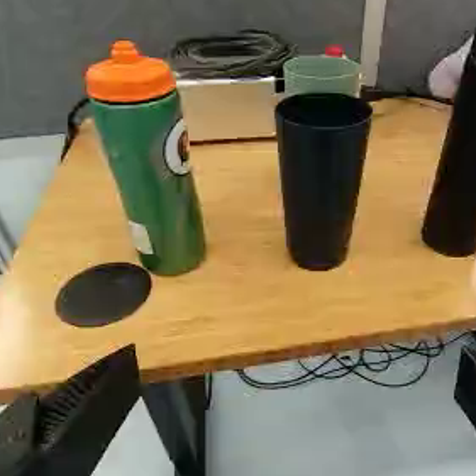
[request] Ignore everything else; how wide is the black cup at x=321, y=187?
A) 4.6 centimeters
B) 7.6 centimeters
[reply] B) 7.6 centimeters
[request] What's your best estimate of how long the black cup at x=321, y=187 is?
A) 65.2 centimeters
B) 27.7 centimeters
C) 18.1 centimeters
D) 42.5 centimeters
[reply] C) 18.1 centimeters
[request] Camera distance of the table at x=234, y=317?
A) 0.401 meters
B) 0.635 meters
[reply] A) 0.401 meters
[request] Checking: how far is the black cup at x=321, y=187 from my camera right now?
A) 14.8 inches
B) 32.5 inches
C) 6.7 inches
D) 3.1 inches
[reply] A) 14.8 inches
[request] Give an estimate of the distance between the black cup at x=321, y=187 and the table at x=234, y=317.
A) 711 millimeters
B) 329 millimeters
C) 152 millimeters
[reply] C) 152 millimeters
